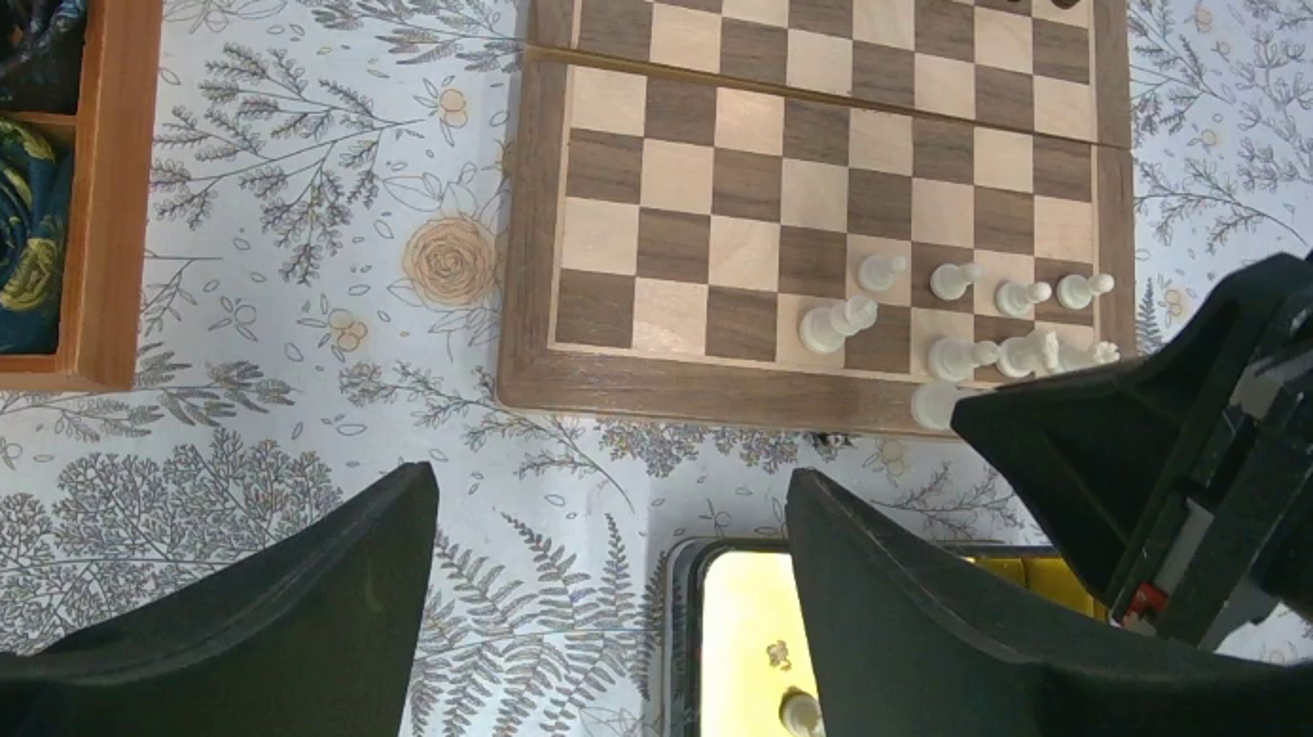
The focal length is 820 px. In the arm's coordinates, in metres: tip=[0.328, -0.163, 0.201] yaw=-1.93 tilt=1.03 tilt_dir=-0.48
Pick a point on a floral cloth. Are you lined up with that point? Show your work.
Floral cloth: pixel (29, 508)
Where the gripper would land, going straight down: (528, 497)
Offset right in the picture ≈ -0.187 m
Offset up in the picture ≈ -0.004 m
Picture right, in the arm's axes = (cos(yaw), sin(yaw)) = (cos(-1.93), sin(-1.93)) = (-0.352, -0.936)
Picture up, in the arm's axes = (-sin(yaw), cos(yaw)) = (0.936, -0.352)
Move = offset right × picture right + offset up × picture up = -0.187 × (-0.352, -0.936) + (-0.004) × (0.936, -0.352) = (0.062, 0.176) m
Target = tip + move = (0.328, -0.163) + (0.062, 0.176) = (0.390, 0.013) m
Length of the move = √(0.062² + 0.176²) = 0.187 m
Lined up (within 0.02 m)? 0.187 ≥ 0.02, so no
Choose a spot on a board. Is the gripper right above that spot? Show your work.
Board: pixel (720, 6)
Where the gripper would land, going straight down: (528, 497)
Offset right in the picture ≈ 0.077 m
Offset up in the picture ≈ 0.213 m
Picture right, in the arm's axes = (cos(yaw), sin(yaw)) = (cos(-1.93), sin(-1.93)) = (-0.352, -0.936)
Picture up, in the arm's axes = (-sin(yaw), cos(yaw)) = (0.936, -0.352)
Move = offset right × picture right + offset up × picture up = 0.077 × (-0.352, -0.936) + 0.213 × (0.936, -0.352) = (0.172, -0.147) m
Target = tip + move = (0.328, -0.163) + (0.172, -0.147) = (0.500, -0.310) m
Length of the move = √(0.172² + (-0.147)²) = 0.226 m
Lined up (within 0.02 m)? 0.226 ≥ 0.02, so no
